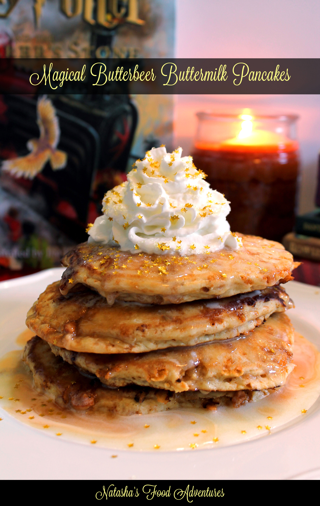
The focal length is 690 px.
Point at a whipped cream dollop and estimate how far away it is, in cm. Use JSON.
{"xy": [164, 210], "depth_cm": 33.4}
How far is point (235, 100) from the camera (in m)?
0.587
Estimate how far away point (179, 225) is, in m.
0.335
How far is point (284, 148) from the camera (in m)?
0.525
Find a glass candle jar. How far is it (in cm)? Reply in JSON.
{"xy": [251, 169], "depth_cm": 51.4}
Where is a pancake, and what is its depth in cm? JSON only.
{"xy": [145, 322], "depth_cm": 30.7}
